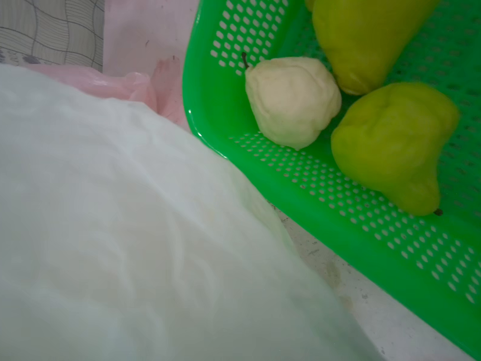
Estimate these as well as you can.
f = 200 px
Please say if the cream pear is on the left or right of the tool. Confirmed: right.
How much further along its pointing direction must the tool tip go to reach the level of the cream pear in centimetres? Something like 10.3 cm.
